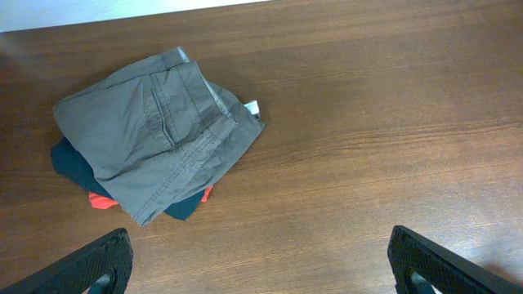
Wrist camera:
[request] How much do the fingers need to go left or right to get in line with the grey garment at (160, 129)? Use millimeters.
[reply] left by 169 mm
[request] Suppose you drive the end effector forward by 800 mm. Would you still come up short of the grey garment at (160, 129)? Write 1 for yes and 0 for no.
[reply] 0
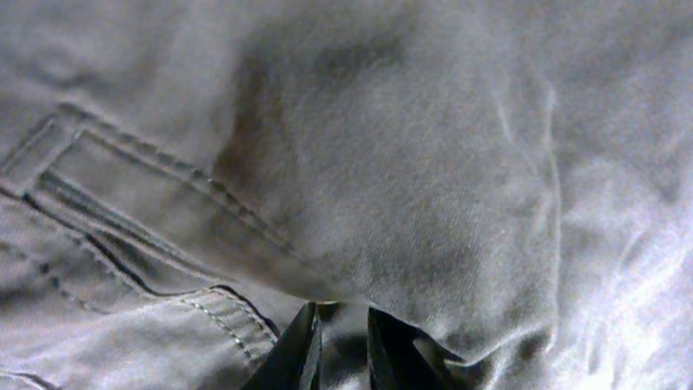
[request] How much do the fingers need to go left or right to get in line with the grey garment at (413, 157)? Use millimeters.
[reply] right by 19 mm
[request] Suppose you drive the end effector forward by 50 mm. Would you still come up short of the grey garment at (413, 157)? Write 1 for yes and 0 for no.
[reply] 0
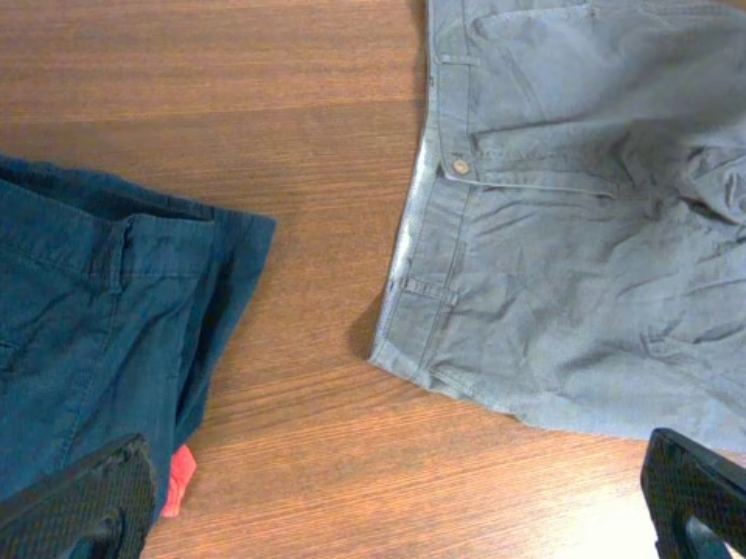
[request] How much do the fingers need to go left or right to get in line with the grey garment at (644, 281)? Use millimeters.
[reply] right by 222 mm
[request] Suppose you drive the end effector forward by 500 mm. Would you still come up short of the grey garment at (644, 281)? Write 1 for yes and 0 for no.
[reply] 0
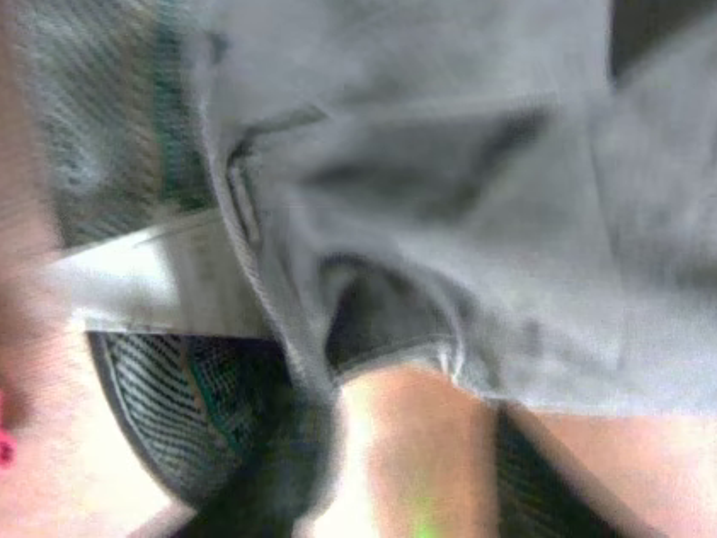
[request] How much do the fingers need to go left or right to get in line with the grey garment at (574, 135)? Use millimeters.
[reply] right by 45 mm
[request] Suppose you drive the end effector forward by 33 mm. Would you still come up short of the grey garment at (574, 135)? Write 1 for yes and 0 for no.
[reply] 1
